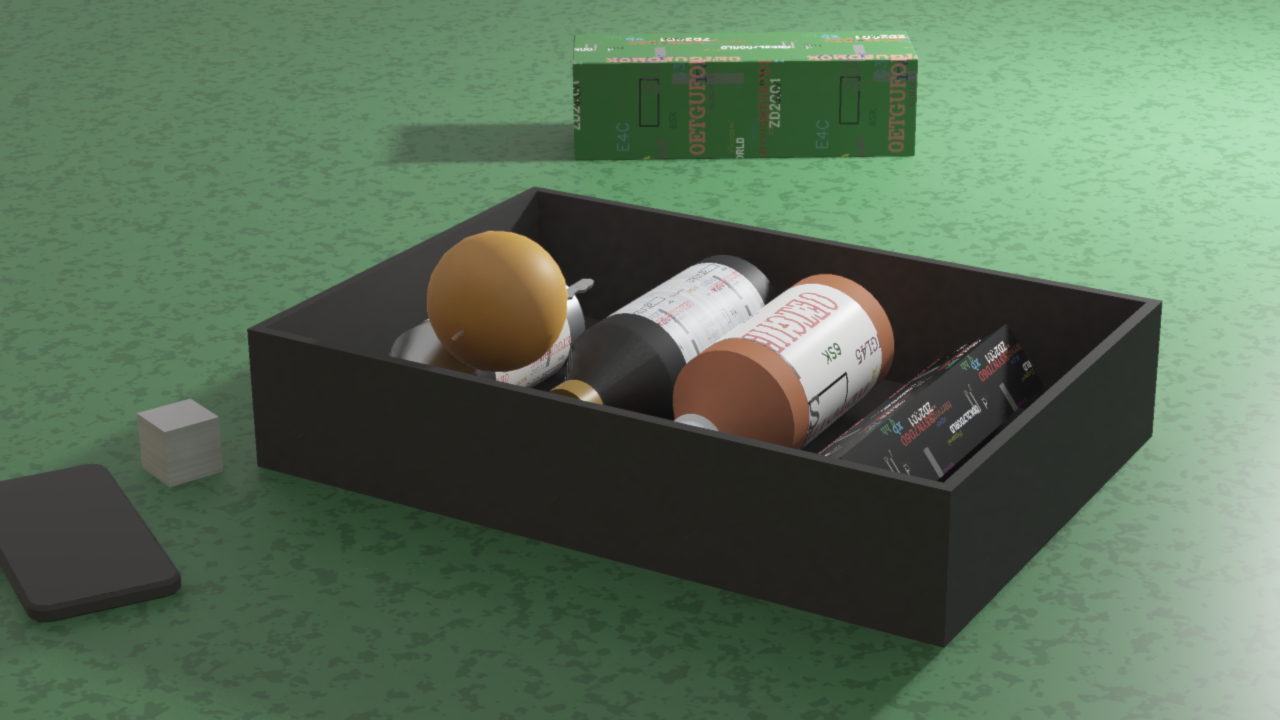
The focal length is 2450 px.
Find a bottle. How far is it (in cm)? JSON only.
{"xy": [790, 365], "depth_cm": 118.2}
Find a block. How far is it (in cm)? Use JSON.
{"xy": [180, 442], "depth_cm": 121.6}
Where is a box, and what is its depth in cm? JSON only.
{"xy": [744, 95], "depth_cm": 169.6}
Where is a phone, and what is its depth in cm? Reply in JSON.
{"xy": [78, 545], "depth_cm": 114.2}
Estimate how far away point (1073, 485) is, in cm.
117.1
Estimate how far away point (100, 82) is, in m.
1.912
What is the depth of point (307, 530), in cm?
117.3
